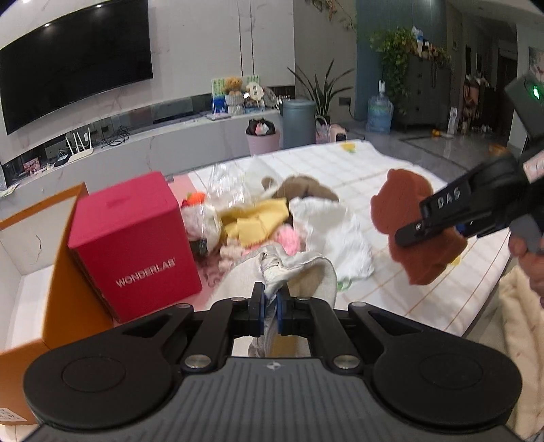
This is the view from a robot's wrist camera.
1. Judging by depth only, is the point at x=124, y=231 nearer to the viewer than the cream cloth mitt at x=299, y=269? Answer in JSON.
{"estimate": false}
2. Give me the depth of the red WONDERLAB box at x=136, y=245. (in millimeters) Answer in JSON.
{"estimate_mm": 212}
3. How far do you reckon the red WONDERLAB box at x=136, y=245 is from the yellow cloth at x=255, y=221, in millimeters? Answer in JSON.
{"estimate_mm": 141}
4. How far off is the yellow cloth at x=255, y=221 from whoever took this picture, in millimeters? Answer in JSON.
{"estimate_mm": 302}
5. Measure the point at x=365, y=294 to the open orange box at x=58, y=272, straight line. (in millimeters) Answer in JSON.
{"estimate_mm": 306}
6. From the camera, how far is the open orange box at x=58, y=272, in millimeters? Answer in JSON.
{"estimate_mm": 144}
